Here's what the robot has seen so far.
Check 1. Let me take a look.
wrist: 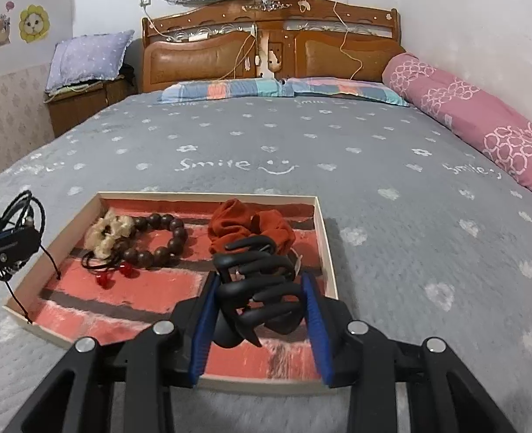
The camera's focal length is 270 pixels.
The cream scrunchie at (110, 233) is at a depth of 0.293 m.
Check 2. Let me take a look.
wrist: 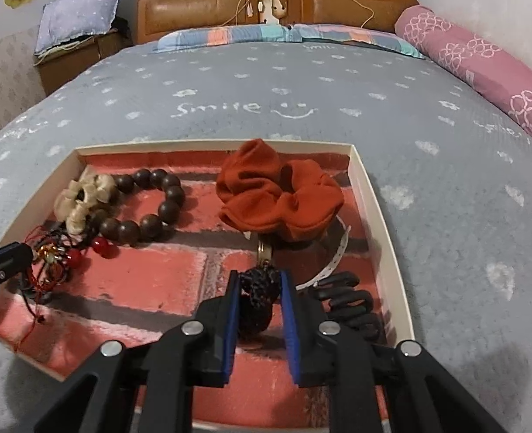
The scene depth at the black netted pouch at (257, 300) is 0.114 m.
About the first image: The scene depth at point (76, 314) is 0.217 m.
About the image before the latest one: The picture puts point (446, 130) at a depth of 0.834 m.
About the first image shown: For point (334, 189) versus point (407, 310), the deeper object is point (334, 189).
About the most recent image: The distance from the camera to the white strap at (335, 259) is 0.171 m.
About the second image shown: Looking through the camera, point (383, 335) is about 0.149 m away.
